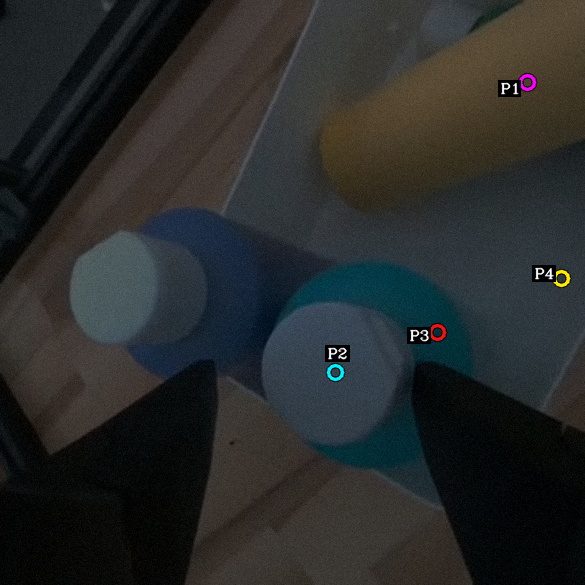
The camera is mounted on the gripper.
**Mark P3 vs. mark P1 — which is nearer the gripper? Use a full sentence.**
Between mark P3 and mark P1, my fingertips are closest to mark P3.

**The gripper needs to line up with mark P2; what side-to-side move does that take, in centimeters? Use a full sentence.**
The side-to-side move that centers the gripper on mark P2 is 0.2 cm right.

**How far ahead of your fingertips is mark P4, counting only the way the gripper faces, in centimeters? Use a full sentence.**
Only counting the approach direction, mark P4 is forward of the fingertip plane by 12.3 cm.

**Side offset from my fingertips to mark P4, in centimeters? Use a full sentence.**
With respect to the gripper tips, the lateral displacement of mark P4 is 11.7 cm right.

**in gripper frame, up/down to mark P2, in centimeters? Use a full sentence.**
Aligning the fingers with mark P2, as seen in the wrist camera, takes a vertical move of 0.9 cm up.

